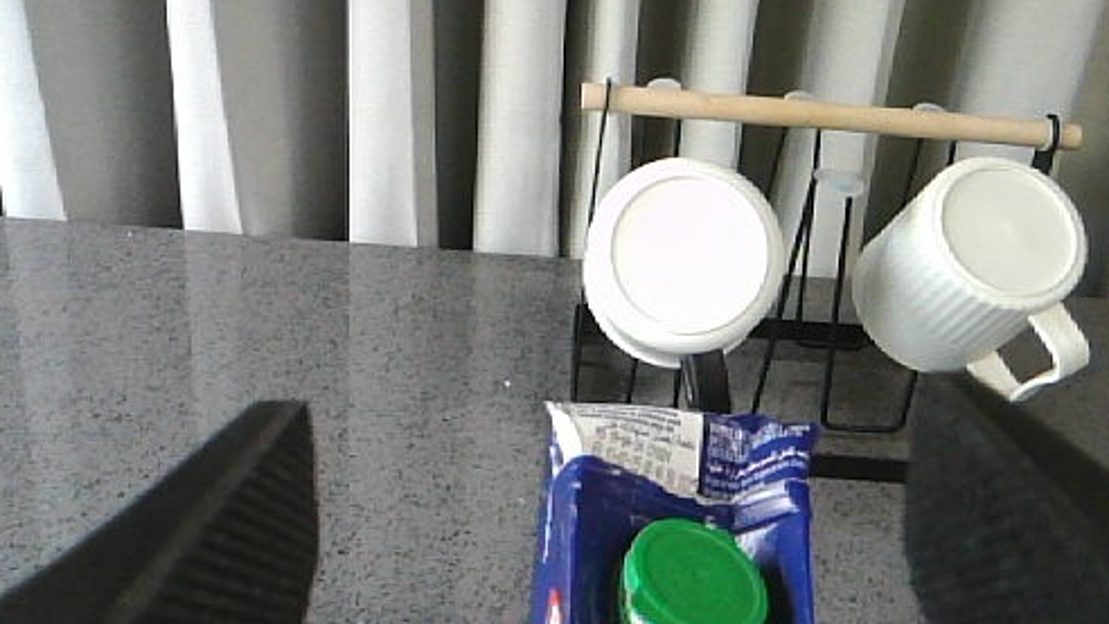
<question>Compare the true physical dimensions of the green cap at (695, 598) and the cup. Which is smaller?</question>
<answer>the green cap</answer>
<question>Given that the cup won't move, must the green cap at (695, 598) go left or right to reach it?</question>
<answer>right</answer>
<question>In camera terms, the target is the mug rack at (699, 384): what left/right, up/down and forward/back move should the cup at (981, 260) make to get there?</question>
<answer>left 123 mm; down 55 mm; forward 3 mm</answer>
